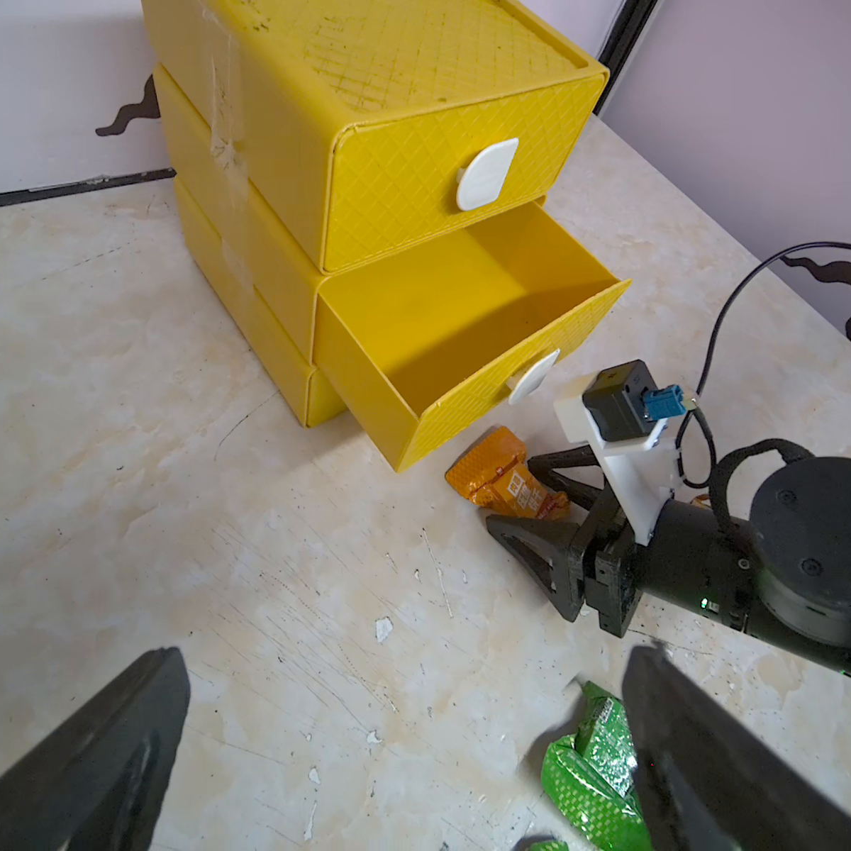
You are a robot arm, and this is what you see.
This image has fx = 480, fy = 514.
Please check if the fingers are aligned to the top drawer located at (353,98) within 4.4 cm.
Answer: Nope.
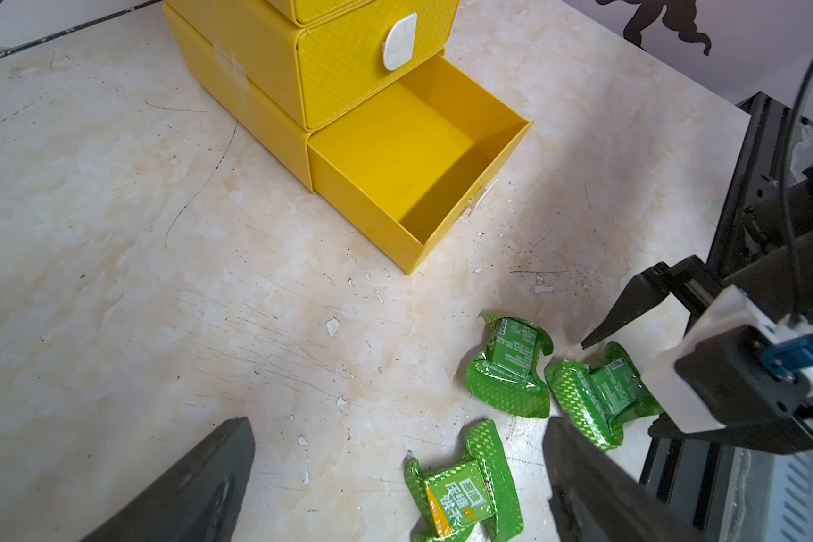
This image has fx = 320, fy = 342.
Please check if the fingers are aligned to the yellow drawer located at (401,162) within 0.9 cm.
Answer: Nope.
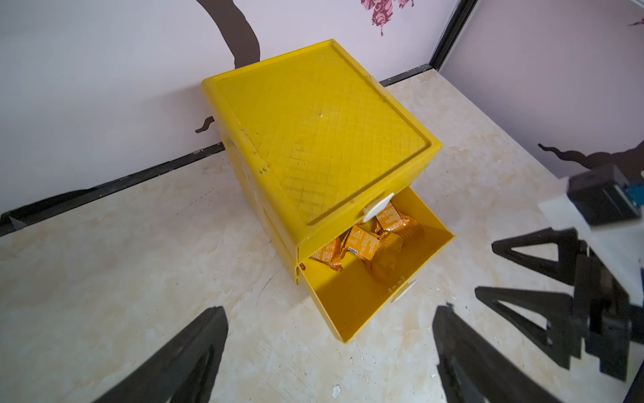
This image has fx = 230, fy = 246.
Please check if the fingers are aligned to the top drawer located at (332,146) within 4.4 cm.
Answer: Yep.
